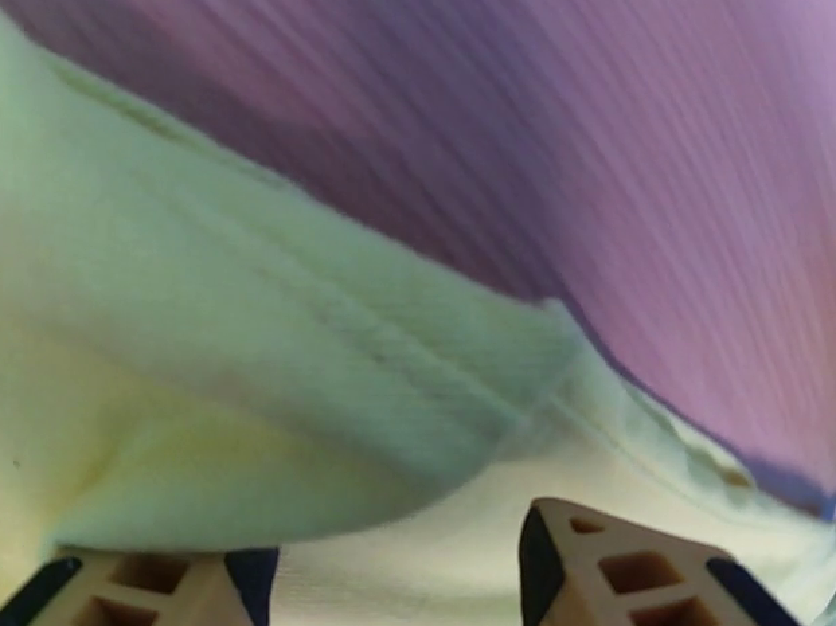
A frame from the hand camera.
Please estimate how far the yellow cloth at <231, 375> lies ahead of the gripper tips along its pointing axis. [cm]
~0.7 centimeters.
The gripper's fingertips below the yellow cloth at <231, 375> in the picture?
Yes.
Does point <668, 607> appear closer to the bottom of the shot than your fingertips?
Yes.
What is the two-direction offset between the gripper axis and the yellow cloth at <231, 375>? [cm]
Left: 2.8 centimeters / up: 3.0 centimeters.
